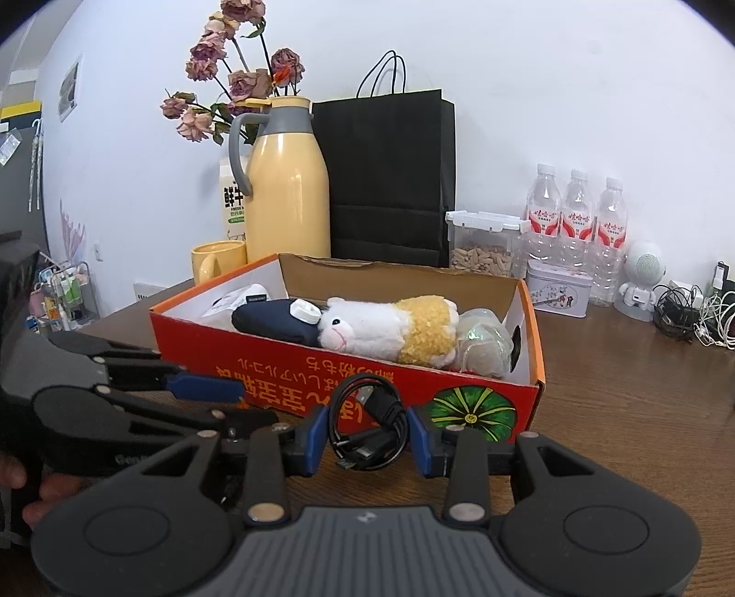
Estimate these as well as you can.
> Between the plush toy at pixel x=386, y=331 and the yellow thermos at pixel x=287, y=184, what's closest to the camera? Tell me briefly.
Going with the plush toy.
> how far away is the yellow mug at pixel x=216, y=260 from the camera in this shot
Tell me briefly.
Close to 48.4 cm.
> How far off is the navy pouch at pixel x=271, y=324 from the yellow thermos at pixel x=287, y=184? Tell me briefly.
Straight line: 28.3 cm.
